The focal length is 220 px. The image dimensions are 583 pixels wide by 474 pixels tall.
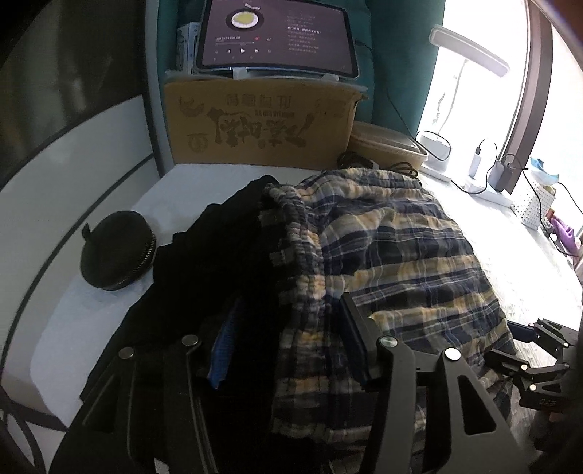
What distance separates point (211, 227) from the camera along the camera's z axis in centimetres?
18.0

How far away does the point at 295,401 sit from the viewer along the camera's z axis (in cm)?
8.0

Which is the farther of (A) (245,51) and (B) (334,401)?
(A) (245,51)

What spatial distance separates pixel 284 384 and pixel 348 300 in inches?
1.91

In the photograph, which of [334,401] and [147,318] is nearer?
[334,401]

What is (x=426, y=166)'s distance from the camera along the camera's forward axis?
39.1cm

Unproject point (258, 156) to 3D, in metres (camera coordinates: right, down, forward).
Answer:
(-0.045, -0.123, 0.306)

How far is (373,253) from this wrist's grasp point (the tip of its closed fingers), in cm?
6.2

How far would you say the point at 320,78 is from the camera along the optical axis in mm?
247

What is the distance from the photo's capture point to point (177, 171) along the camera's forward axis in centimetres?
30.5

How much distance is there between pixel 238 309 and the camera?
104 mm

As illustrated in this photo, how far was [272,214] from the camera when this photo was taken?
122 millimetres

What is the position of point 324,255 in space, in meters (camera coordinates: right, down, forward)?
(0.018, 0.007, 0.116)

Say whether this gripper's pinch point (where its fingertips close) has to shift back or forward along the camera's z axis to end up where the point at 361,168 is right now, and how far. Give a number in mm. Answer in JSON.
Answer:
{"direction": "forward", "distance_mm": 32}

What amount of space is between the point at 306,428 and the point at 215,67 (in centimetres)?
36.2

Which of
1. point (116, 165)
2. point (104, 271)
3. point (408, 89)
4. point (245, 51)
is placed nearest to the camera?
point (104, 271)

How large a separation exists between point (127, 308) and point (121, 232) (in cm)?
7.1

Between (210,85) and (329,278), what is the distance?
276 mm

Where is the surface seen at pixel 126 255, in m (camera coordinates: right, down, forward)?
(-0.142, 0.012, 0.159)

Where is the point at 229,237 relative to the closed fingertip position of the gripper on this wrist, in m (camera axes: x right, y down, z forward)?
(-0.046, -0.038, 0.038)

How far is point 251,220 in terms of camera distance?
17.5 centimetres

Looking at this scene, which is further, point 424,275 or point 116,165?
point 116,165

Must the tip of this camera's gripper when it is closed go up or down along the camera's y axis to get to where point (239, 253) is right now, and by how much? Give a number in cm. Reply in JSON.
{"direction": "up", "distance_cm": 2.6}

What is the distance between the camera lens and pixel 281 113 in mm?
259

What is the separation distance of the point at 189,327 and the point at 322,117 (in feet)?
0.914

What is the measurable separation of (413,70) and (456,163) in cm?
26.0

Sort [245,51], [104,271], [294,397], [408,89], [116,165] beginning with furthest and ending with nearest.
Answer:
[408,89], [116,165], [245,51], [104,271], [294,397]
